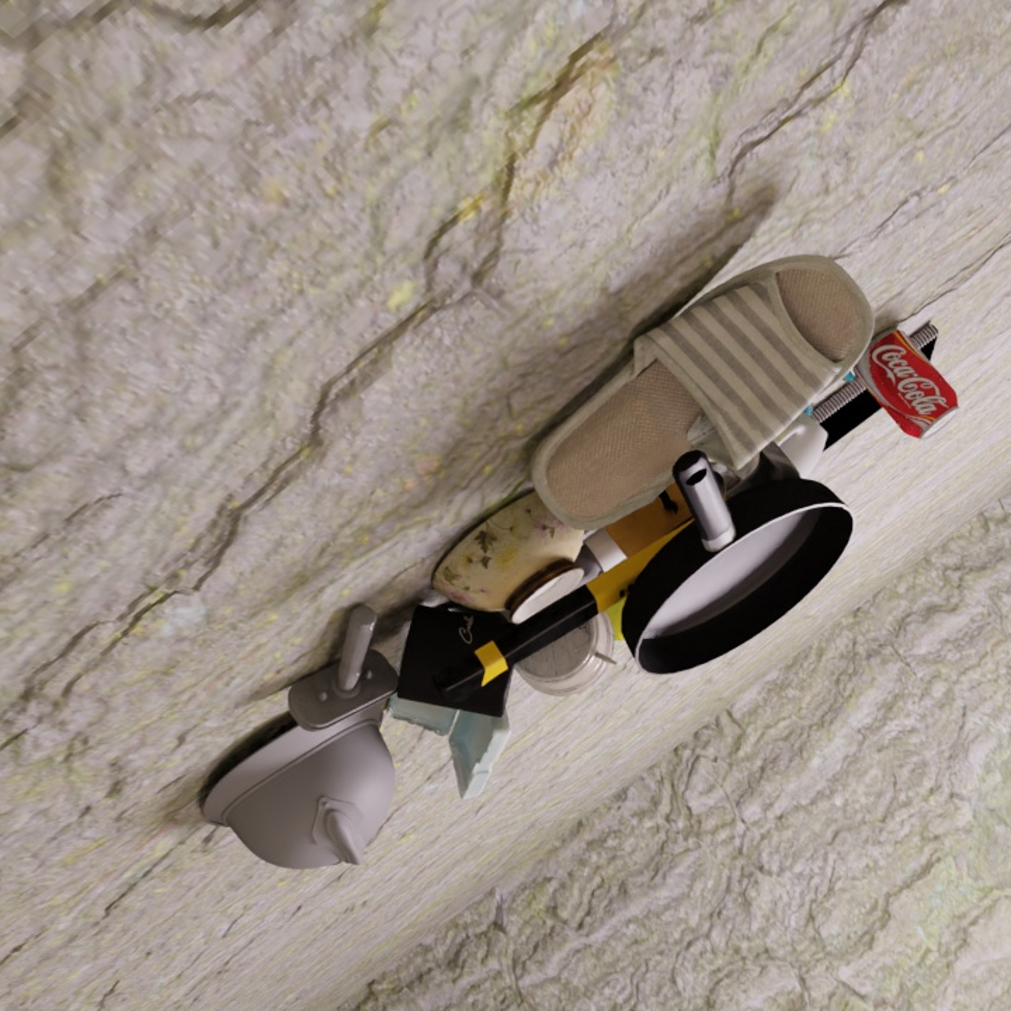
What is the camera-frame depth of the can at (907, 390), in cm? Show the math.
Edge pixels: (871, 343), (940, 425)
Real size across the line of sight ≈ 10.6 cm
Size in the image = √((940 - 871)² + (425 - 343)²) = 107 px
Focal length ≈ 1290 px
Depth = focal length × real size / size in the image = 1290 × 10.6 / 107 = 127.8 cm
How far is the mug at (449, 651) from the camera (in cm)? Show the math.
Edge pixels: (401, 656), (510, 676)
Real size across the line of sight ≈ 9.2 cm
Size in the image = √((510 - 401)² + (676 - 656)²) = 111 px
Depth = focal length × real size / size in the image = 1290 × 9.2 / 111 = 106.9 cm
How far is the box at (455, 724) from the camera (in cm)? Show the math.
Edge pixels: (389, 712), (508, 736)
Real size across the line of sight ≈ 11.1 cm
Size in the image = √((508 - 389)² + (736 - 712)²) = 121 px
Depth = focal length × real size / size in the image = 1290 × 11.1 / 121 = 118.3 cm
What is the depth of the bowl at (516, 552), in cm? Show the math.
Edge pixels: (438, 596), (544, 505)
Real size across the line of sight ≈ 11.5 cm
Size in the image = √((544 - 438)² + (596 - 505)²) = 140 px
Depth = focal length × real size / size in the image = 1290 × 11.5 / 140 = 106.0 cm
